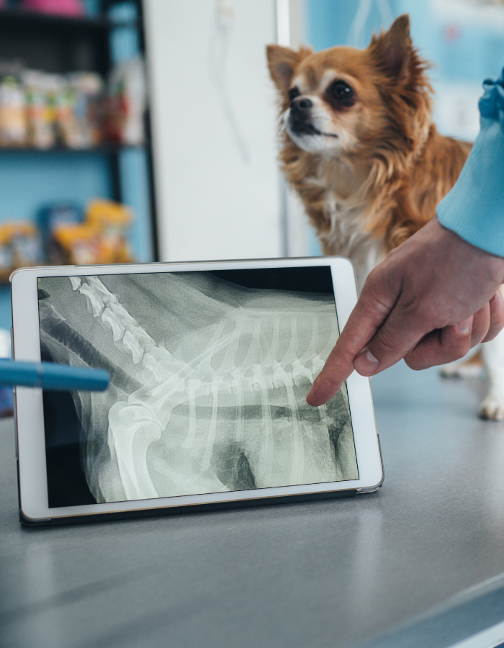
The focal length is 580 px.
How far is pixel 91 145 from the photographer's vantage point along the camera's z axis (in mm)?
2109

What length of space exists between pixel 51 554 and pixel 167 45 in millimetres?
1959

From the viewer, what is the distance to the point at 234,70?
1292mm

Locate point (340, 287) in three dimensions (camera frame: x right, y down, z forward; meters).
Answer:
(0.08, -0.03, 0.52)

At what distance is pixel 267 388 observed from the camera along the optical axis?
0.48 m

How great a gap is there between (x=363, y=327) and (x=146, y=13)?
6.47 ft

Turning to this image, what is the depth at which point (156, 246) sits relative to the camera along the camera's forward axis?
2.12m

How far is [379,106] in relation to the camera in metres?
0.66

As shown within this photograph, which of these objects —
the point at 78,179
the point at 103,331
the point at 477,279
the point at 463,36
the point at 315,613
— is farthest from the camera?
the point at 78,179

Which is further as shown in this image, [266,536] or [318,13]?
[318,13]

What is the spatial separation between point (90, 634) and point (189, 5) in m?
2.05

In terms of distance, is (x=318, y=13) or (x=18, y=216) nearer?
(x=318, y=13)

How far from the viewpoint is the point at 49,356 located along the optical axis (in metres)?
0.46

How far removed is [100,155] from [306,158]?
1.84 m

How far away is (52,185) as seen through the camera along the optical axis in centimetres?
228

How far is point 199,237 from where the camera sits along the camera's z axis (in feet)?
6.66

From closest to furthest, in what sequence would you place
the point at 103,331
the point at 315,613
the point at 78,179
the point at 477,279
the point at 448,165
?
the point at 315,613 < the point at 477,279 < the point at 103,331 < the point at 448,165 < the point at 78,179

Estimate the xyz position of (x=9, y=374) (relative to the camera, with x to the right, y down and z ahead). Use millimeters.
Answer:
(-135, 28, 323)

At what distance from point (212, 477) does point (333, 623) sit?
0.16 meters

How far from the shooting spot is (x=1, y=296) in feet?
7.18

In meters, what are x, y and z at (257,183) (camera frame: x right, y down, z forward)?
(0.02, -0.42, 1.71)

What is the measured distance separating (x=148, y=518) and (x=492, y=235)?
0.31m

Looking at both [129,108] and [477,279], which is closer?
[477,279]
